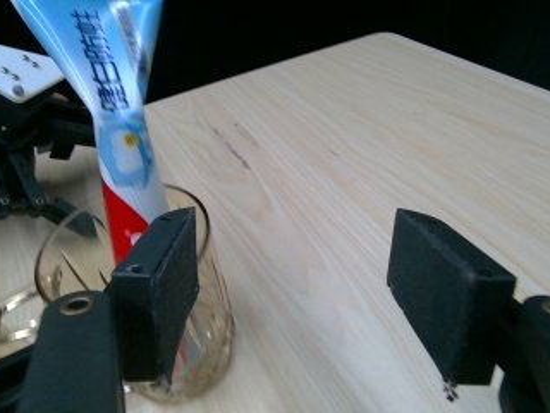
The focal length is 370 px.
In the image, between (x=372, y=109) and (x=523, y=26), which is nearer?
(x=372, y=109)

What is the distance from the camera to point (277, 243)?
28.8cm

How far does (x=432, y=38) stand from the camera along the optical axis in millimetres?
1324

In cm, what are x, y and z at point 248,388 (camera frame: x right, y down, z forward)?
(-1.5, 10.3, 21.2)

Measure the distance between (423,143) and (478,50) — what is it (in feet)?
3.59

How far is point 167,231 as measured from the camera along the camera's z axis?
88mm

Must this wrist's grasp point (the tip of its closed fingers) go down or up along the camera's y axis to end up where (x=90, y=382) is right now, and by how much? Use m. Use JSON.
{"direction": "down", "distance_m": 0.017}

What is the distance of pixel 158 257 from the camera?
0.08m

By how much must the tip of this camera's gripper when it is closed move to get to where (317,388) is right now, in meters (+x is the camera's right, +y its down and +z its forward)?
(0.020, 0.095, 0.097)

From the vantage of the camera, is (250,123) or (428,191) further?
(250,123)

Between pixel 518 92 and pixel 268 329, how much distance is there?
1.272 ft

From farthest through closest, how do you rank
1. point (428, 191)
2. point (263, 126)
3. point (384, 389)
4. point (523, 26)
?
point (523, 26)
point (263, 126)
point (428, 191)
point (384, 389)

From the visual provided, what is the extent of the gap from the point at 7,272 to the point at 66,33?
0.24 metres

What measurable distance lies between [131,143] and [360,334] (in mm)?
173

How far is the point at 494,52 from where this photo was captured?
1177mm

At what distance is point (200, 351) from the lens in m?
0.19

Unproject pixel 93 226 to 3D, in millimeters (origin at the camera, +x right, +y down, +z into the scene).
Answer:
(-93, 10, 187)

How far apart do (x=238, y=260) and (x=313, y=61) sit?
35.8 centimetres

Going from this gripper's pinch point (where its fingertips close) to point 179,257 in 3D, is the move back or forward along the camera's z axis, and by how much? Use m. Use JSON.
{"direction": "back", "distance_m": 0.027}

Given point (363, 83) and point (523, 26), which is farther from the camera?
point (523, 26)

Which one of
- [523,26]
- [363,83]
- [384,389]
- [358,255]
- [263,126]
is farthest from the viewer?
[523,26]

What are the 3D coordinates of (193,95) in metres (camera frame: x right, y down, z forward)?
(-0.106, -0.143, 0.478)

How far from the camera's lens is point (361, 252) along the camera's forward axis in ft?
0.91

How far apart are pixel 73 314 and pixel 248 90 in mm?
447

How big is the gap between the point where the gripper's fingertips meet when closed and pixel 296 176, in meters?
0.23

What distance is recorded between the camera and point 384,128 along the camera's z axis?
0.39 meters

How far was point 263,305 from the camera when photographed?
0.820 ft
